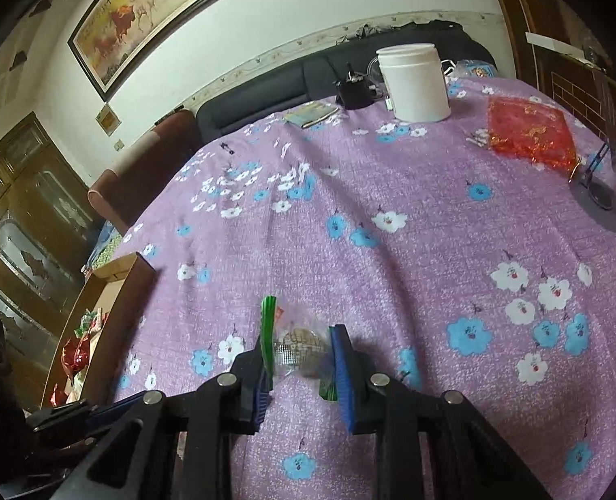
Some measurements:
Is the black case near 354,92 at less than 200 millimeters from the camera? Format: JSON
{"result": false}
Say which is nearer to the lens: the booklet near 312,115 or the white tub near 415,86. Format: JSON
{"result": "white tub"}
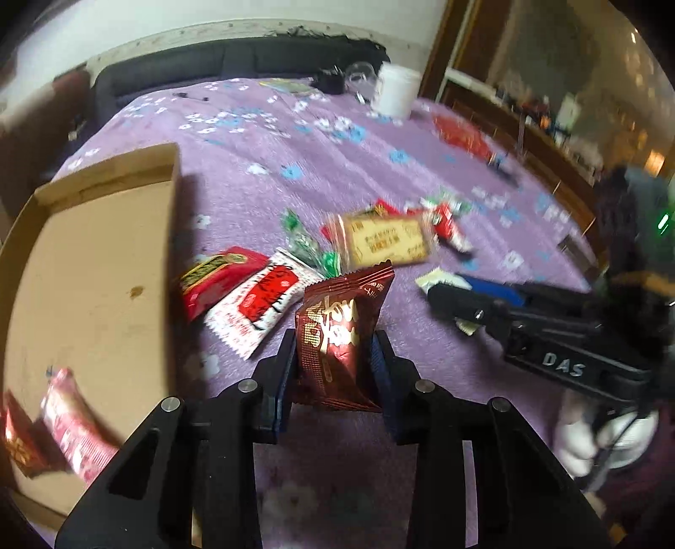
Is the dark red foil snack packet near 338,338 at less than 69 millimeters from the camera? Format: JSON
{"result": false}
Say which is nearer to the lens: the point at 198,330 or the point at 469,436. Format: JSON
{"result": "point at 469,436"}
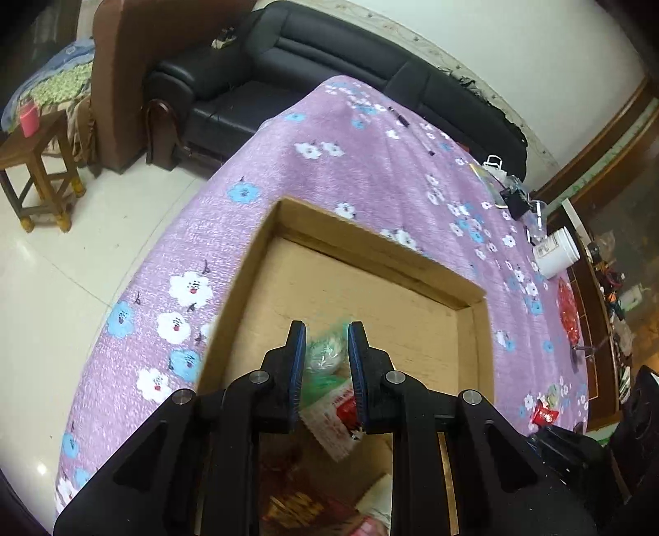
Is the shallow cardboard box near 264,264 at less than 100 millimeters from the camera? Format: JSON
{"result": false}
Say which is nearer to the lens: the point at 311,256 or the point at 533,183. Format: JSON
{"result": "point at 311,256"}
